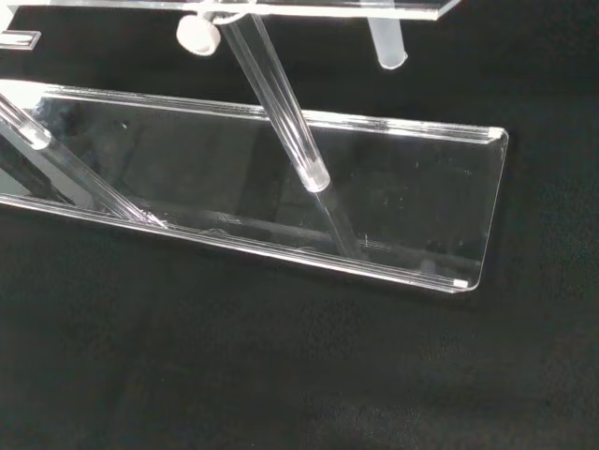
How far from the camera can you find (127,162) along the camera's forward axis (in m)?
0.38

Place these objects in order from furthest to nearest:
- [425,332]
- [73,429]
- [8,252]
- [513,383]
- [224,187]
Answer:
[8,252] > [224,187] > [73,429] > [425,332] > [513,383]

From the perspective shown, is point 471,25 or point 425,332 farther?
point 471,25

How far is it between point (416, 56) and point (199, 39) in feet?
0.67

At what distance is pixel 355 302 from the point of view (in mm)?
303

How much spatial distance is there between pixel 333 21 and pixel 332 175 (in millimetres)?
124

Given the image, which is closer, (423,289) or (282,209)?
(423,289)

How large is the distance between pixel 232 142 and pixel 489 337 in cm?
19.5

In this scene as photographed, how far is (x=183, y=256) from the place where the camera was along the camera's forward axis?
34.2 centimetres

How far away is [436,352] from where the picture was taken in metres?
0.28

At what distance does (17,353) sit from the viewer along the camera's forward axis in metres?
0.34

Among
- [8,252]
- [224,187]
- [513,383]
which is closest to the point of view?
[513,383]

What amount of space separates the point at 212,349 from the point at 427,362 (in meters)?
0.11

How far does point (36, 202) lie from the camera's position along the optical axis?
1.281ft

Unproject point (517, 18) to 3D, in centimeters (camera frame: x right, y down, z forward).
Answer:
(13.2, -12.8, 35.5)

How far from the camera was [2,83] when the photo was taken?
455mm

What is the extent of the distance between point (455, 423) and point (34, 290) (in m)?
0.26

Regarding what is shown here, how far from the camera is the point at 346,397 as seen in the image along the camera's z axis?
0.28 meters

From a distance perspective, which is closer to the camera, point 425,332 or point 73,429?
point 425,332

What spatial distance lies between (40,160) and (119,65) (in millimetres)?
91

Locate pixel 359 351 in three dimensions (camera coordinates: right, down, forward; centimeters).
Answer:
(2.9, 6.4, 29.1)

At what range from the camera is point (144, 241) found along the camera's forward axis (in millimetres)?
355

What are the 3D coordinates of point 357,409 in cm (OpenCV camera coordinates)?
(2.7, 8.9, 27.9)
